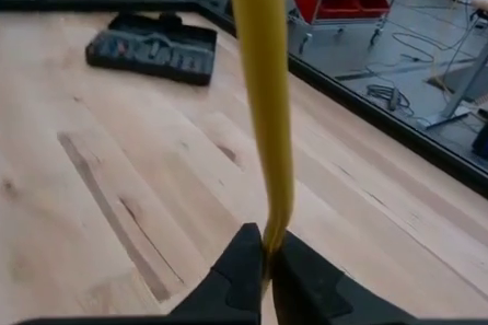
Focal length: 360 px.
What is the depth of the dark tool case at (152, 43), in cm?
47.6
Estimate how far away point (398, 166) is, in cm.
39.8
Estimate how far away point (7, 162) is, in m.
0.283
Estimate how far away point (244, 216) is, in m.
0.289
